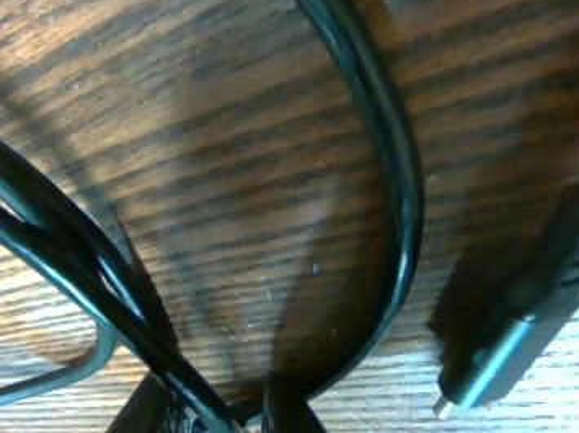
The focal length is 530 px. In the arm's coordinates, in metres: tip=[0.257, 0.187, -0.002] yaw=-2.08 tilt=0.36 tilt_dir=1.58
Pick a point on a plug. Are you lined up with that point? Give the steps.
Plug: at (534, 303)
Going straight down, the gripper lands at: (229, 396)
Offset right in the picture ≈ 0.039 m
Offset up in the picture ≈ 0.034 m
Picture right, in the arm's axes = (cos(yaw), sin(yaw)) = (cos(-2.08), sin(-2.08)) = (-0.487, -0.873)
Picture up, in the arm's axes = (-sin(yaw), cos(yaw)) = (0.873, -0.487)
Move = offset right × picture right + offset up × picture up = 0.039 × (-0.487, -0.873) + 0.034 × (0.873, -0.487) = (0.011, -0.051) m
New position = tip + move = (0.257, 0.187) + (0.011, -0.051) = (0.268, 0.136) m
Distance to move = √(0.011² + (-0.051)²) = 0.052 m
Lined up (within 0.02 m)? 0.052 ≥ 0.02, so no
